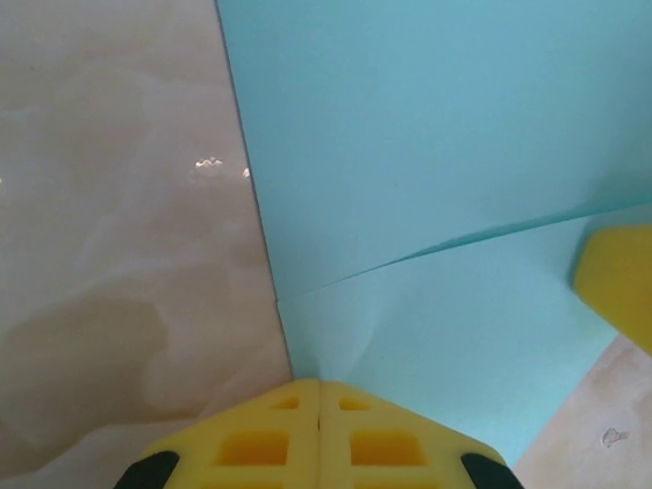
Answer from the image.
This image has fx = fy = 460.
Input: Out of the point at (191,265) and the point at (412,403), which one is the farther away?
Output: point at (412,403)
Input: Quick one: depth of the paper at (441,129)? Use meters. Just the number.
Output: 0.095
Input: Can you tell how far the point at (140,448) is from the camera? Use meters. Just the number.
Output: 0.081
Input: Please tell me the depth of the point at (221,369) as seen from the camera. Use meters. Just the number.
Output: 0.085
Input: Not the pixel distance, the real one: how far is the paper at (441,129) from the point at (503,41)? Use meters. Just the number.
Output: 0.025
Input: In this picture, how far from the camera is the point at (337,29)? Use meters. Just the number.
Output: 0.081
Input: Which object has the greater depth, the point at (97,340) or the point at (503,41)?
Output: point at (503,41)
